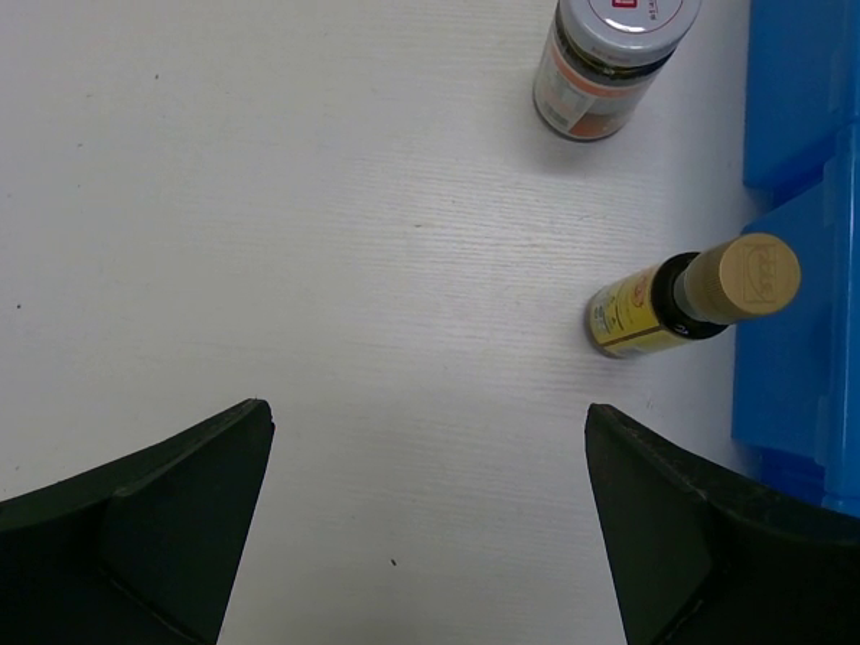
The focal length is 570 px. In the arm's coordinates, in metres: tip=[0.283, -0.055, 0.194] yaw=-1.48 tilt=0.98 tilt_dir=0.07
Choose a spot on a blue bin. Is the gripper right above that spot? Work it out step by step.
Blue bin: at (826, 368)
Going straight down, the gripper lands at: (428, 410)
Error right in the picture ≈ 0.168 m
Error up in the picture ≈ 0.020 m
Picture right, in the arm's axes = (cos(yaw), sin(yaw)) = (cos(-1.48), sin(-1.48)) = (0.091, -0.996)
Picture up, in the arm's axes = (-sin(yaw), cos(yaw)) = (0.996, 0.091)
Move = error right × picture right + error up × picture up = 0.168 × (0.091, -0.996) + 0.020 × (0.996, 0.091) = (0.035, -0.166) m
Target = tip + move = (0.283, -0.055) + (0.035, -0.166) = (0.318, -0.221) m
Distance to move = √(0.035² + (-0.166)²) = 0.170 m
Lined up (within 0.02 m)? 0.170 ≥ 0.02, so no
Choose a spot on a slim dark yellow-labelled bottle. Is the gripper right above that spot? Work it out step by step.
Slim dark yellow-labelled bottle: at (681, 302)
Going straight down, the gripper lands at: (428, 410)
Error right in the picture ≈ 0.097 m
Error up in the picture ≈ 0.042 m
Picture right, in the arm's axes = (cos(yaw), sin(yaw)) = (cos(-1.48), sin(-1.48)) = (0.091, -0.996)
Picture up, in the arm's axes = (-sin(yaw), cos(yaw)) = (0.996, 0.091)
Move = error right × picture right + error up × picture up = 0.097 × (0.091, -0.996) + 0.042 × (0.996, 0.091) = (0.051, -0.093) m
Target = tip + move = (0.283, -0.055) + (0.051, -0.093) = (0.334, -0.148) m
Distance to move = √(0.051² + (-0.093)²) = 0.106 m
Lined up (within 0.02 m)? 0.106 ≥ 0.02, so no
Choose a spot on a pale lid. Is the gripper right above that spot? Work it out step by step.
Pale lid: at (626, 32)
Going straight down, the gripper lands at: (428, 410)
Error right in the picture ≈ 0.086 m
Error up in the picture ≈ 0.167 m
Picture right, in the arm's axes = (cos(yaw), sin(yaw)) = (cos(-1.48), sin(-1.48)) = (0.091, -0.996)
Picture up, in the arm's axes = (-sin(yaw), cos(yaw)) = (0.996, 0.091)
Move = error right × picture right + error up × picture up = 0.086 × (0.091, -0.996) + 0.167 × (0.996, 0.091) = (0.174, -0.070) m
Target = tip + move = (0.283, -0.055) + (0.174, -0.070) = (0.457, -0.125) m
Distance to move = √(0.174² + (-0.070)²) = 0.188 m
Lined up (within 0.02 m)? 0.188 ≥ 0.02, so no
